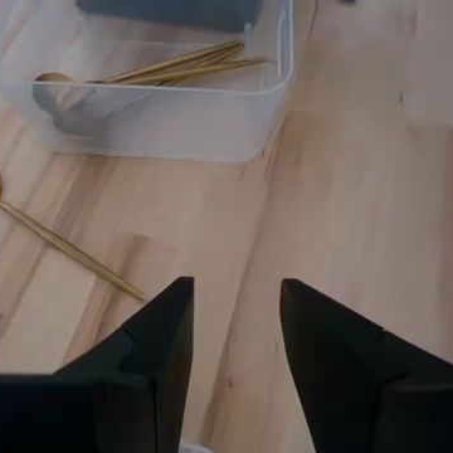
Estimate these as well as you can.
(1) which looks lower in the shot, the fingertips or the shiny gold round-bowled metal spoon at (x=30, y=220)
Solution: The fingertips.
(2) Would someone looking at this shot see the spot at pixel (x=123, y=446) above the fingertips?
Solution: No.
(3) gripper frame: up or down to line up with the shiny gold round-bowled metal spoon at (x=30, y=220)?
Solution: Down.
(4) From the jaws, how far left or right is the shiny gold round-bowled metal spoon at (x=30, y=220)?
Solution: 0.135 meters to the left.
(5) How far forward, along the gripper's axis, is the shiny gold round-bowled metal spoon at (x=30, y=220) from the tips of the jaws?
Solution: 0.174 meters.
